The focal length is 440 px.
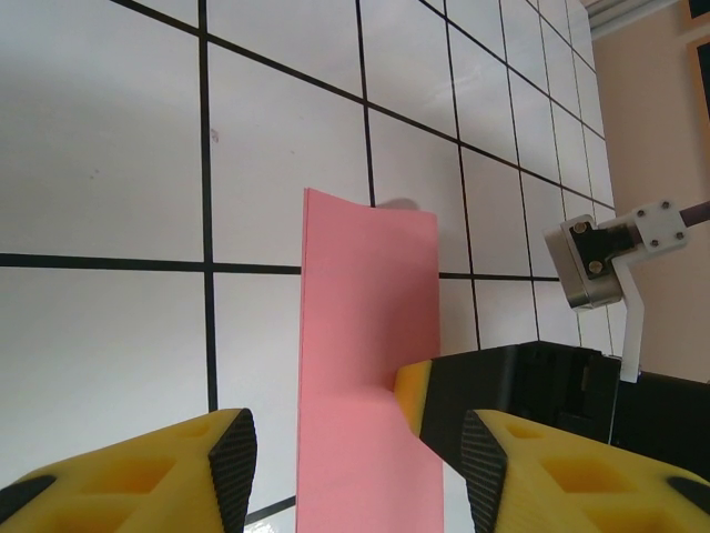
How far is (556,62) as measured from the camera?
506mm

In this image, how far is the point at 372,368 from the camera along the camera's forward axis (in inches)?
9.08

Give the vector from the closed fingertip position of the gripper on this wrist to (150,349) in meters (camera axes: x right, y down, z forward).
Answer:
(-0.073, -0.006, 0.061)

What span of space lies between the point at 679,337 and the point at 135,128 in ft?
2.297

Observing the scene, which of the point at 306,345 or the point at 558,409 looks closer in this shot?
the point at 558,409

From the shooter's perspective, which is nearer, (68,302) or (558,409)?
(68,302)

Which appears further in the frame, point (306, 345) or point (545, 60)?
point (545, 60)

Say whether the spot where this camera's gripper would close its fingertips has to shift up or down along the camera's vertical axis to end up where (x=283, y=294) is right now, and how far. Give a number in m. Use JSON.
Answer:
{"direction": "up", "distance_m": 0.023}

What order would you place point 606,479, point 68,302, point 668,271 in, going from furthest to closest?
point 668,271
point 68,302
point 606,479

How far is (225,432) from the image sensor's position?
3.06 inches

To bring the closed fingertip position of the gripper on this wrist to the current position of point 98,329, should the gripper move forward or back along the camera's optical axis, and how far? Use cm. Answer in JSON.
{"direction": "forward", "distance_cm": 5.0}

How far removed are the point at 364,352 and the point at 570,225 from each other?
0.384 feet

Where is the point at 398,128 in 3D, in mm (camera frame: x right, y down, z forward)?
(29, -88, 274)

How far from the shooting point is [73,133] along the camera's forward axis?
5.76 inches

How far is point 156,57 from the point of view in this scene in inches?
6.71

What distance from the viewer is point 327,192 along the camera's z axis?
22.5 cm

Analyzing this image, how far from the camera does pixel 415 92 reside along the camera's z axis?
29.3 centimetres

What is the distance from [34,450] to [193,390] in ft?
0.164

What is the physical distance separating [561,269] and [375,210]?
102mm

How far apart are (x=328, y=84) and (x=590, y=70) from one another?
0.534 meters

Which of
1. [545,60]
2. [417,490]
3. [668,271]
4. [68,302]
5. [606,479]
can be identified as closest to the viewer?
[606,479]

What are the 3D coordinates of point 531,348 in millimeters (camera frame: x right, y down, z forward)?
(73, 32, 179)

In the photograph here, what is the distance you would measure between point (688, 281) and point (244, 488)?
2.280 feet

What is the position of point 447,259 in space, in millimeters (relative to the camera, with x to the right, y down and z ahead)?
(63, -7, 294)

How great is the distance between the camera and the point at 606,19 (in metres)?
0.670

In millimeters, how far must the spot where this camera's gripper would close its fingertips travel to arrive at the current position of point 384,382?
146

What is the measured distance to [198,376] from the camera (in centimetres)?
16.6
